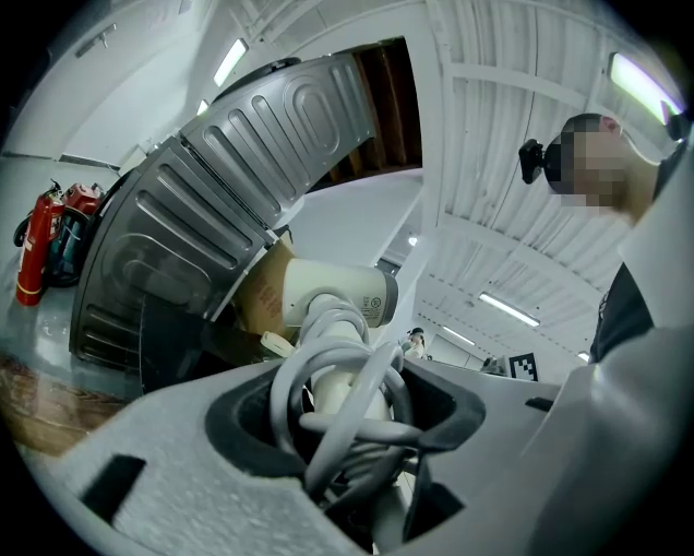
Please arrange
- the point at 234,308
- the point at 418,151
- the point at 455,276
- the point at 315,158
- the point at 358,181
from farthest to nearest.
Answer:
the point at 455,276, the point at 358,181, the point at 418,151, the point at 234,308, the point at 315,158

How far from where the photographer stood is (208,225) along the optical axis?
1.420 ft

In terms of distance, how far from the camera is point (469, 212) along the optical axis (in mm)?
1739

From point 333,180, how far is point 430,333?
6040 mm

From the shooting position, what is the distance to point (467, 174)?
4.478 feet

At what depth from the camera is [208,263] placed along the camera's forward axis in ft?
1.593

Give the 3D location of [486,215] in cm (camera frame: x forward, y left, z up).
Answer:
(160.0, -172.0, 76.7)

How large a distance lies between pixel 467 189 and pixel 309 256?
195.1 cm

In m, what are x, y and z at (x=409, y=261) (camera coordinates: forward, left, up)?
(2.250, -0.894, 0.233)

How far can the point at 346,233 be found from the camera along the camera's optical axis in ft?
5.270

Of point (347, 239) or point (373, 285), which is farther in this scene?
point (347, 239)

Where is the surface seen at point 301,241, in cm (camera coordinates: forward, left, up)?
(173.9, 49.6, 39.5)

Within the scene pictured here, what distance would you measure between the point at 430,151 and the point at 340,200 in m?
1.113

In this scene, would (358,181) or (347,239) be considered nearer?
(347,239)

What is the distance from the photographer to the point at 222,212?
0.448 m

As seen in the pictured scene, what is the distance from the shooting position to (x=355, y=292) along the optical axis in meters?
0.155

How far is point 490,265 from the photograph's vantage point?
7.052 ft

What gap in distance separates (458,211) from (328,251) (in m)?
1.810

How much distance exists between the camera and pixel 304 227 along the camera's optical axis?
182.8 cm

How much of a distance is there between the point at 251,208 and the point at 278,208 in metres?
0.114

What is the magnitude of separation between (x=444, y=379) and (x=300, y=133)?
784 mm

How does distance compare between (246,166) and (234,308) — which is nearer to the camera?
(246,166)

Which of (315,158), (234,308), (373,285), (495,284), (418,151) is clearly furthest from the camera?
(495,284)
